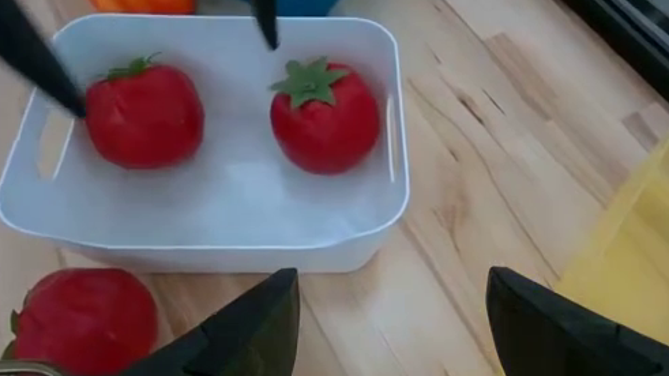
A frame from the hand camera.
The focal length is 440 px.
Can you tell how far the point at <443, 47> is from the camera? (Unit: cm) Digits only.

37.2

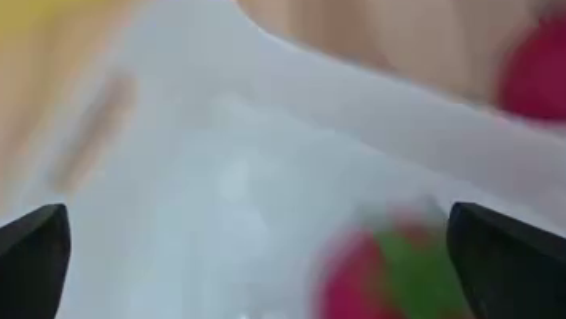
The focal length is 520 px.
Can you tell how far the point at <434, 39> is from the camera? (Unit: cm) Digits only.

26.5

